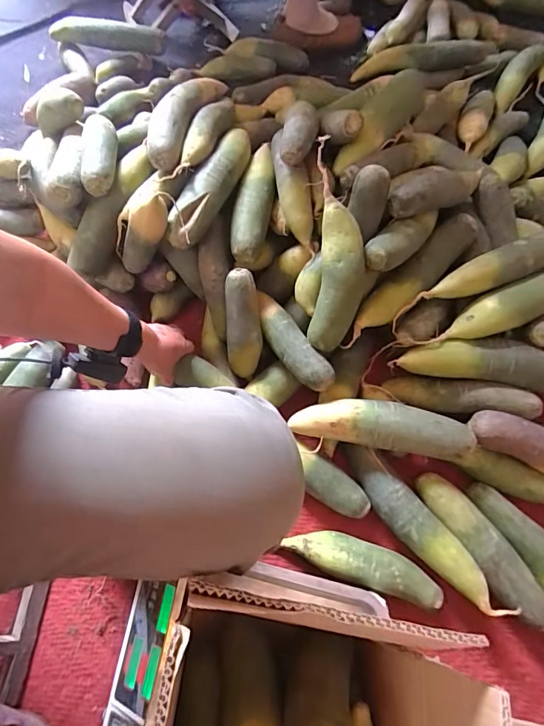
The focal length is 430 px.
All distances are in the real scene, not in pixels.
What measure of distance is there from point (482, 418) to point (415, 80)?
0.525 meters

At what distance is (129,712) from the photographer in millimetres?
541

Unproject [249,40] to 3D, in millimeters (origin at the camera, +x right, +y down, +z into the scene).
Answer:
(-65, -750, 957)

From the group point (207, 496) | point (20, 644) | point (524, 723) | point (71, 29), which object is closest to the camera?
point (207, 496)

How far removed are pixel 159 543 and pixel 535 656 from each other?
64.3cm

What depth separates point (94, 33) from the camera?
875mm

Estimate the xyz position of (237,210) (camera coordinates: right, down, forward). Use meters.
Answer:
(-0.064, -0.242, 0.661)

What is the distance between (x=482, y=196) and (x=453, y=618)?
612mm

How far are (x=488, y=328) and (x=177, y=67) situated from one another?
2.857 feet

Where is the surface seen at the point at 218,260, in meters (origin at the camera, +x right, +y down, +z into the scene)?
(-0.094, -0.164, 0.663)

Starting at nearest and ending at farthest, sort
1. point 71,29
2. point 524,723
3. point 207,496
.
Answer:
point 207,496
point 524,723
point 71,29

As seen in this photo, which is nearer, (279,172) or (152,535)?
(152,535)

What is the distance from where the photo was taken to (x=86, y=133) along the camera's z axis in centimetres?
65.8

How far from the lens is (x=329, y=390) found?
2.259 ft

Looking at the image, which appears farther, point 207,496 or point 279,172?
point 279,172

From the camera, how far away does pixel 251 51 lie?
0.970m

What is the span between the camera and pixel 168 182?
2.028 feet

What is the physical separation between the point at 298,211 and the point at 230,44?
2.001 feet

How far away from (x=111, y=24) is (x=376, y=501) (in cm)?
111.3

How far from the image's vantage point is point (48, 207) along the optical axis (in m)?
0.673

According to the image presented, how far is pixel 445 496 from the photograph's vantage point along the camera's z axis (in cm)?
66.7

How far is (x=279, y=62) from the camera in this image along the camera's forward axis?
94.5 centimetres

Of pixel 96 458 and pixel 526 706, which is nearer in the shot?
pixel 96 458
